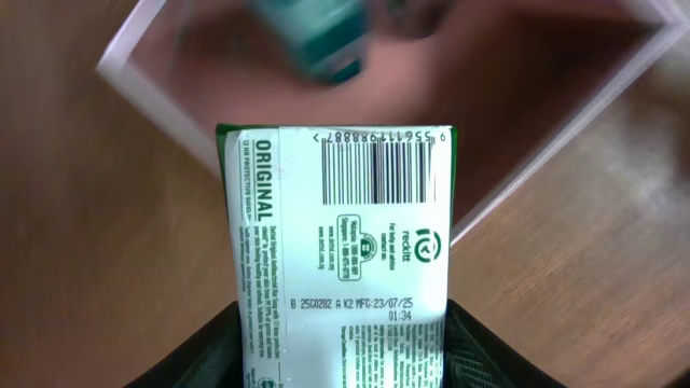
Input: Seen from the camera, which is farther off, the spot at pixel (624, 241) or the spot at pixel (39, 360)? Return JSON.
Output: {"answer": "spot at pixel (39, 360)"}
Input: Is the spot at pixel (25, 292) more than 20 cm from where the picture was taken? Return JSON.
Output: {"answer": true}
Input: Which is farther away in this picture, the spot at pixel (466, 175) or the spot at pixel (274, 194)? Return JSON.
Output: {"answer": "spot at pixel (466, 175)"}
